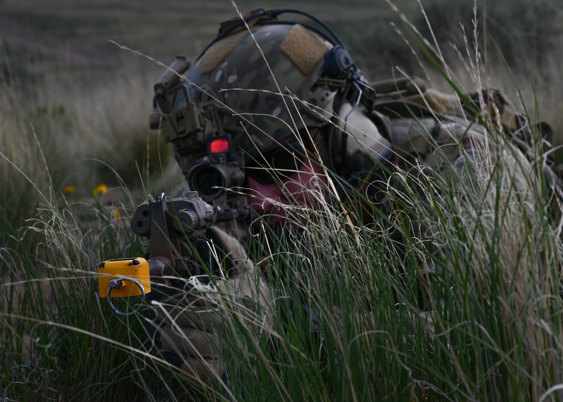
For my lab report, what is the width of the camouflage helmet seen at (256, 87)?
approximately 20.7 cm
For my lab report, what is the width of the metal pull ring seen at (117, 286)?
approximately 3.9 cm
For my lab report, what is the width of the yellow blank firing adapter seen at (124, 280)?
approximately 4.9 cm
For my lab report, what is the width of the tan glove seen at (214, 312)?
approximately 9.8 cm
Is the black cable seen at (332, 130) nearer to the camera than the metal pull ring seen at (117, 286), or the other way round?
the metal pull ring
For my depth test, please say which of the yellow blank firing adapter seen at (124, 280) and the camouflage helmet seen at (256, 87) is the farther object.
the camouflage helmet
